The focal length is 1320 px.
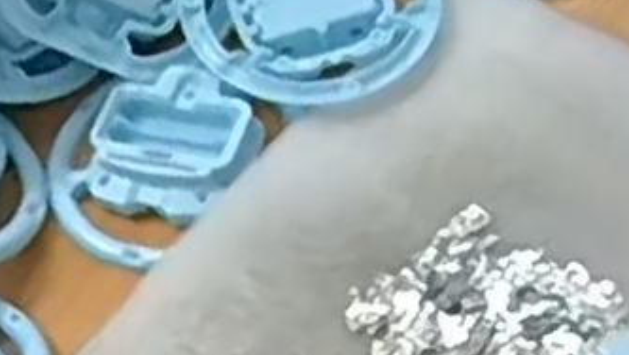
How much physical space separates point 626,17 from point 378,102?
130 mm

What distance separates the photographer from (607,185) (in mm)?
487

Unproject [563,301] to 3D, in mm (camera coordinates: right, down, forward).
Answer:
(88, 44, 459)

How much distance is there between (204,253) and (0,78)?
0.116m

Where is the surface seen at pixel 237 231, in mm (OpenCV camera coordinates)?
(-29, 20, 489)

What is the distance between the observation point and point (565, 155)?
49.7 centimetres

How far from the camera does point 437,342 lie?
1.499ft

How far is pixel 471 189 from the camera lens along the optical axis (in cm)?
49.5

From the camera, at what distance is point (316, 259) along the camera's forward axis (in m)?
0.485

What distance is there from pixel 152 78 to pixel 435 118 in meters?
0.115

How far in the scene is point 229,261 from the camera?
485 millimetres

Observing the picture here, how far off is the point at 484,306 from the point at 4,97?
210mm

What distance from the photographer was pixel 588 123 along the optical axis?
19.89 inches

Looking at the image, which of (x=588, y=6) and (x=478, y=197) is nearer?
(x=478, y=197)

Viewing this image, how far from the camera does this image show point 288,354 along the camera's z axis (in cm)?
46.6

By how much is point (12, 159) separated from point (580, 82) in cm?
22.9

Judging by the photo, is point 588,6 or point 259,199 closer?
point 259,199

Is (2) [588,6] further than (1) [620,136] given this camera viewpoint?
Yes

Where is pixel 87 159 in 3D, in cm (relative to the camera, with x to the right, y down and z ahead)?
(-8.8, -0.7, 52.2)

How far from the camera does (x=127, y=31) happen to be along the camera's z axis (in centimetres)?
54.7

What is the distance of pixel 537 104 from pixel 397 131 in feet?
0.185
